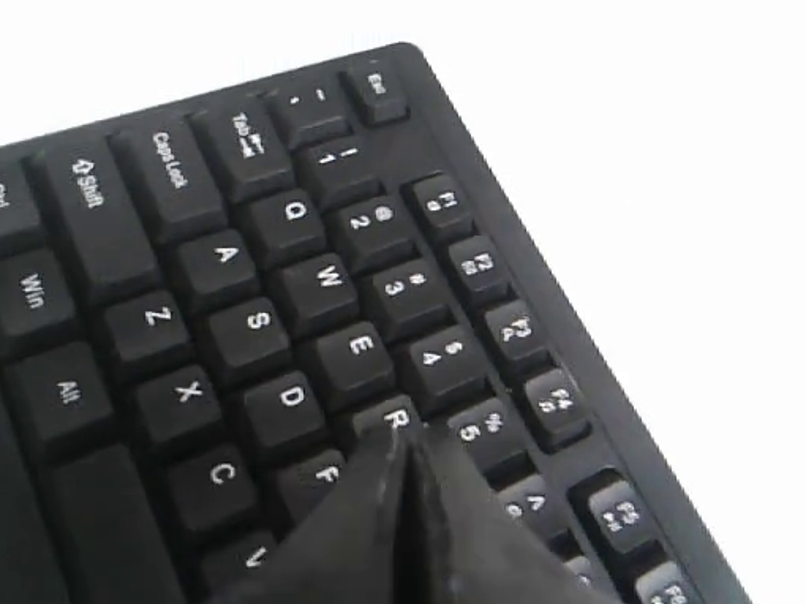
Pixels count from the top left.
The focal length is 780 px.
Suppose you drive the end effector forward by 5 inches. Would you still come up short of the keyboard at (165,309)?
no
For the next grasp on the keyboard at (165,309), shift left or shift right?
left
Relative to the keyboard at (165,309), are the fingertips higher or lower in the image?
lower
